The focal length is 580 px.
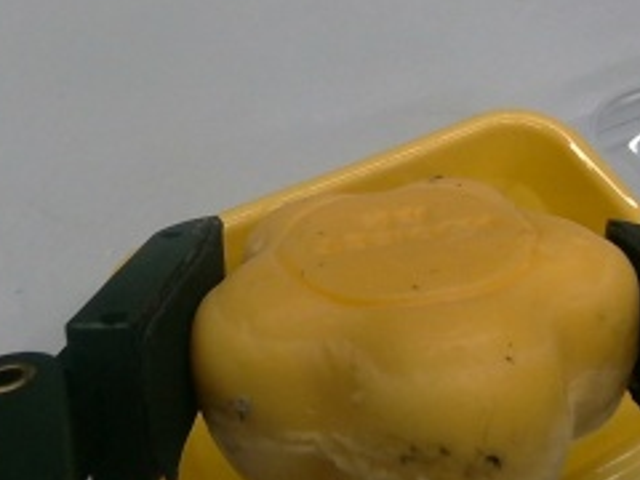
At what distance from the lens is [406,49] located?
220mm

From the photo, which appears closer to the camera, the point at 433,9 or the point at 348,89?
the point at 348,89

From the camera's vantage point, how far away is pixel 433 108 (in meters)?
0.203

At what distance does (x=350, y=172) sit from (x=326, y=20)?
11.1 centimetres

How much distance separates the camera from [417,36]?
0.734 ft

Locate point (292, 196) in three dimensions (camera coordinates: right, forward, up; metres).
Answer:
(-0.007, 0.142, 0.011)

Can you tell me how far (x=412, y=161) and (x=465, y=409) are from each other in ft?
0.318

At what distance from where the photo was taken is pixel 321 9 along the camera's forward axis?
0.769 ft

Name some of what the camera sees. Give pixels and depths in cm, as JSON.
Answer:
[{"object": "yellow dish", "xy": [497, 150], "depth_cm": 15.6}]

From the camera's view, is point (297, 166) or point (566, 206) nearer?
point (566, 206)

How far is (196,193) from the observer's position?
18.9 centimetres

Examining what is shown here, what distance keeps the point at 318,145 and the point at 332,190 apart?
0.057 metres

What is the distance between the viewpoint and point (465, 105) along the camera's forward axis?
0.667ft

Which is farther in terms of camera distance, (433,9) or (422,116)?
(433,9)

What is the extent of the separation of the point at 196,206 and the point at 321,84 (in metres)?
0.067

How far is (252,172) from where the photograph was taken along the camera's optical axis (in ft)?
0.632

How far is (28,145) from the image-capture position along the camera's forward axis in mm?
203

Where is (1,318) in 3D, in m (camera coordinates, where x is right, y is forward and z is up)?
(-0.090, 0.170, -0.022)
